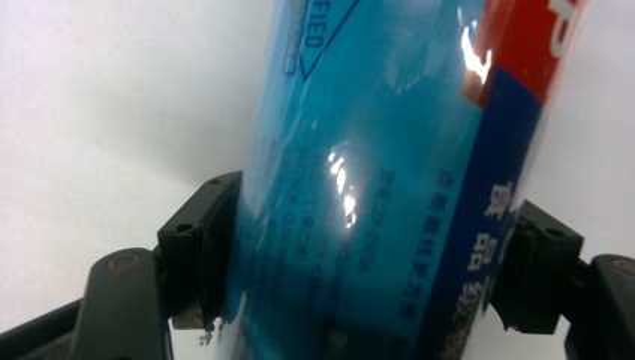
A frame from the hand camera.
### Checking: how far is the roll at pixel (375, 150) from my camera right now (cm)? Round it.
Its depth is about 5 centimeters.

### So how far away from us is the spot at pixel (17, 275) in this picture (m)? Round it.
Roughly 0.12 meters from the viewpoint.

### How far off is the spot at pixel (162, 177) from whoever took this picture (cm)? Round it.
Looks like 11 centimeters.

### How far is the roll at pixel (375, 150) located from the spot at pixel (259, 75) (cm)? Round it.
Looks like 7 centimeters.

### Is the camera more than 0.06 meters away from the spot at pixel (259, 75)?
Yes.

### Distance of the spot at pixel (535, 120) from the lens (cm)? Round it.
Roughly 5 centimeters from the viewpoint.

